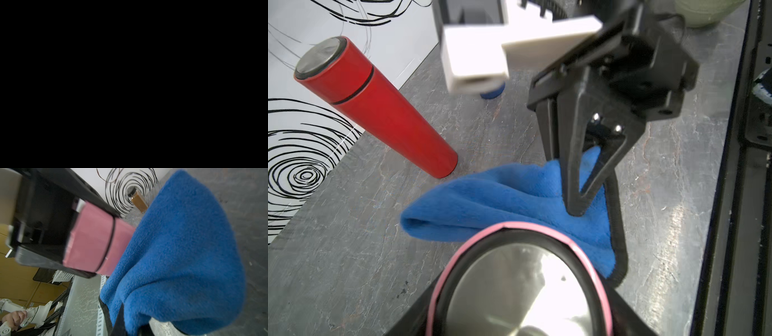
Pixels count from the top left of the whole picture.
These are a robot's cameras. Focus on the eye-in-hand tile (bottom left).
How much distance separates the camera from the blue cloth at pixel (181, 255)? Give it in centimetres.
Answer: 6.3 cm
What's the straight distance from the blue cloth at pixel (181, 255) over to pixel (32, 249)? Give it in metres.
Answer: 0.138 m
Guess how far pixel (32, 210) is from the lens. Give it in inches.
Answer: 3.7 in
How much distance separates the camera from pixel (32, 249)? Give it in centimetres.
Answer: 9.5 cm
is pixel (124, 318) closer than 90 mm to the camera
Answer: yes
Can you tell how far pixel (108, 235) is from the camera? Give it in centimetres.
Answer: 8.0 cm
